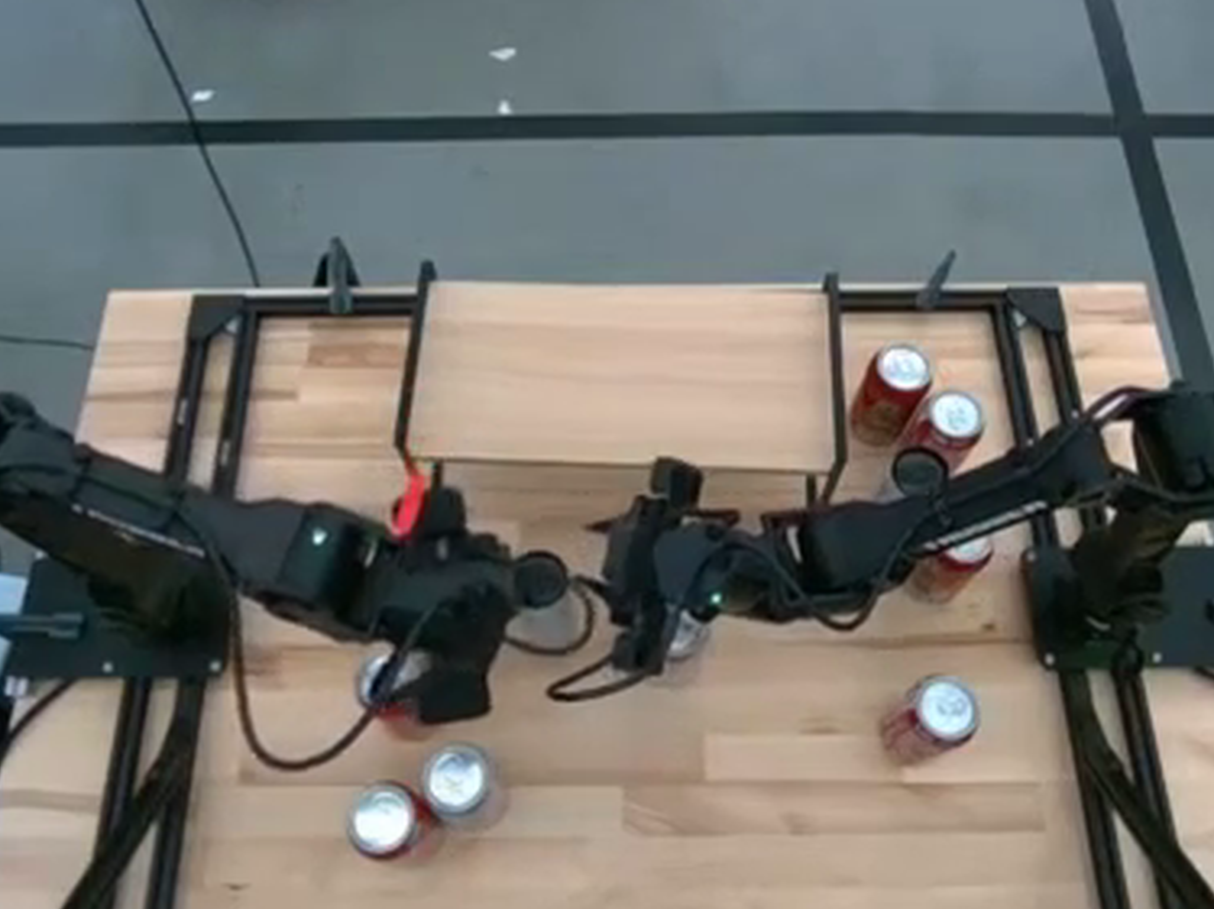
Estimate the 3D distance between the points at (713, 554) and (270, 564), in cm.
30.0
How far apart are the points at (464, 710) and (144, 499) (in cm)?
28.7
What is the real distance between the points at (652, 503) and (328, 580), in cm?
29.6
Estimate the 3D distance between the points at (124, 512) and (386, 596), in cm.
17.3
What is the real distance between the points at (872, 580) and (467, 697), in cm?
32.1
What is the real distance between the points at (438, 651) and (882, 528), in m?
0.326
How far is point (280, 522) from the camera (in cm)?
67.6
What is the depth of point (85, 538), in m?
0.817
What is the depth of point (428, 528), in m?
0.835
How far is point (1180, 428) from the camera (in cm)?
68.2
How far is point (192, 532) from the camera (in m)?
0.662
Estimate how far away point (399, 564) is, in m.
0.710
